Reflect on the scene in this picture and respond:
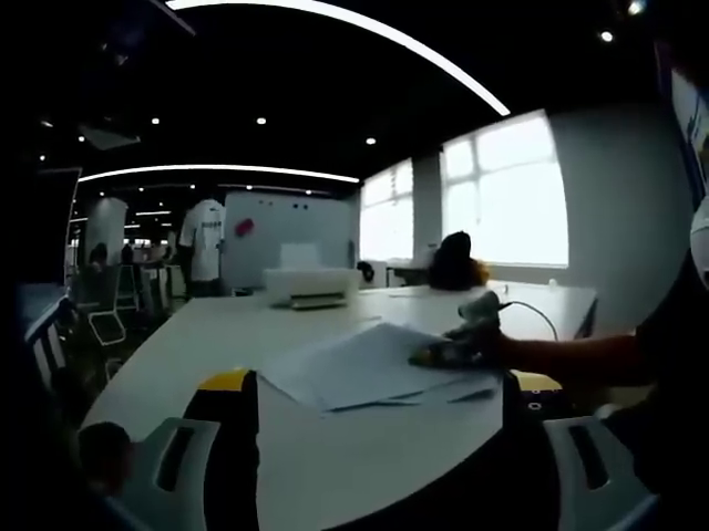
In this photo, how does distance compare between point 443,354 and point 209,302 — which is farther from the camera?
point 209,302

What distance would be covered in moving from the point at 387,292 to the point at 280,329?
0.806 metres

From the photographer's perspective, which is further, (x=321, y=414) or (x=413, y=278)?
(x=413, y=278)

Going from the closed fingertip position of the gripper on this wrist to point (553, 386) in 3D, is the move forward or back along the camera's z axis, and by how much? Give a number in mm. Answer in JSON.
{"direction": "back", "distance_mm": 54}

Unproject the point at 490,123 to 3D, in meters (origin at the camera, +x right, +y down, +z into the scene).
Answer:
(1.512, -1.879, 2.335)

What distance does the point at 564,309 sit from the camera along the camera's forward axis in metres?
0.768

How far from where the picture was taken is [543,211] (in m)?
1.943

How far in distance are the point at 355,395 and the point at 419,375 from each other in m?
0.126

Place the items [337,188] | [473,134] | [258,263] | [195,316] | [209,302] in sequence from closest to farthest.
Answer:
[195,316]
[209,302]
[258,263]
[473,134]
[337,188]

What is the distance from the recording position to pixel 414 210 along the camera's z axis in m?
3.664

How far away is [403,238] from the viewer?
3.975 meters

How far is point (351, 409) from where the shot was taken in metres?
0.275

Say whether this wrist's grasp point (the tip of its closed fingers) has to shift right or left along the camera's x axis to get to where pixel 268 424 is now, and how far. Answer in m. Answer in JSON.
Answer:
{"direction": "left", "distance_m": 0.130}

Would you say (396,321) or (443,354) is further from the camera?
(396,321)

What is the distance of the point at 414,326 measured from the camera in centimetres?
67.8

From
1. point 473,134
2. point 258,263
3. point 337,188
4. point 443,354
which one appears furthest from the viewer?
point 337,188

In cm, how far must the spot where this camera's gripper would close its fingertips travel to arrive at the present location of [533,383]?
8.8

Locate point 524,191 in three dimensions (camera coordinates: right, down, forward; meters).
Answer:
(1.684, -0.843, 2.117)

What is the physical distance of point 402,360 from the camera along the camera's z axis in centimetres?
44.2

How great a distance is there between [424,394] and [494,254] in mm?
2608

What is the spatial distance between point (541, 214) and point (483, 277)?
1.221 m

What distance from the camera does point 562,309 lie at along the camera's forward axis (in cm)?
76.7

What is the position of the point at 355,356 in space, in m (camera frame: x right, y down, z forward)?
(-0.041, 0.187, 0.458)

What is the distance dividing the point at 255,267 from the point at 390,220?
326.4cm

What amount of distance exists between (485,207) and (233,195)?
2.669m

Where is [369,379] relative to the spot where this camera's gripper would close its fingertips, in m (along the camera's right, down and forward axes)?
(-0.006, 0.142, 0.238)

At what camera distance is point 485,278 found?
1595 mm
